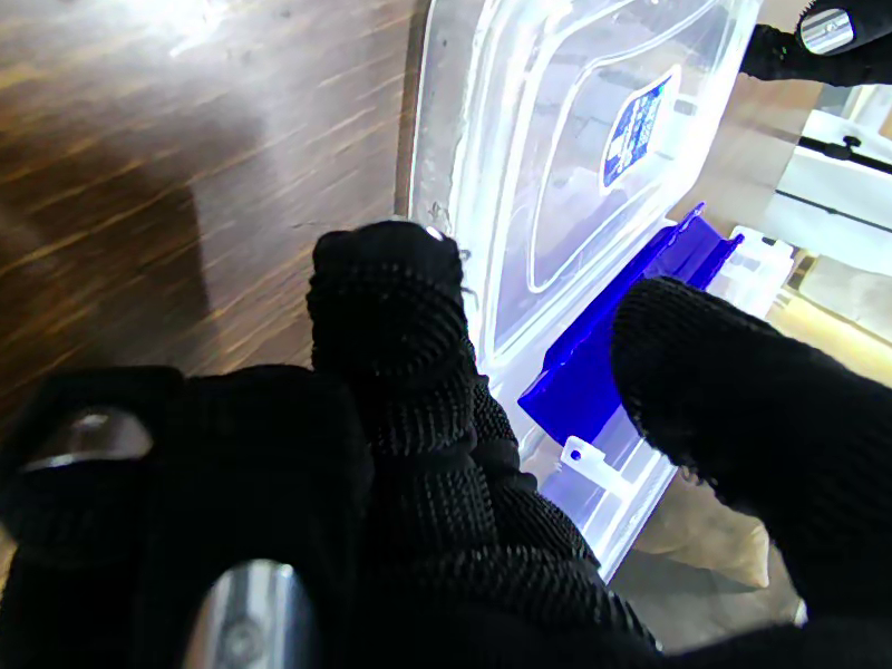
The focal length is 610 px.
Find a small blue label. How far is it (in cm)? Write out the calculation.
Pixel: (648, 102)
Endpoints: (607, 189), (657, 79)
Size in the image = √((657 − 607)² + (189 − 79)²) = 121 px
Actual size ≈ 4.3 cm
Depth = focal length × actual size / size in the image = 610 × 4.3 / 121 = 21.7 cm
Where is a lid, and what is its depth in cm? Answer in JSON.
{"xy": [549, 7], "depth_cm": 13.0}
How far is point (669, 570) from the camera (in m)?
0.59
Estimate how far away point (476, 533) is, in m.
0.07
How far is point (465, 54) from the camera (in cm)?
12.2
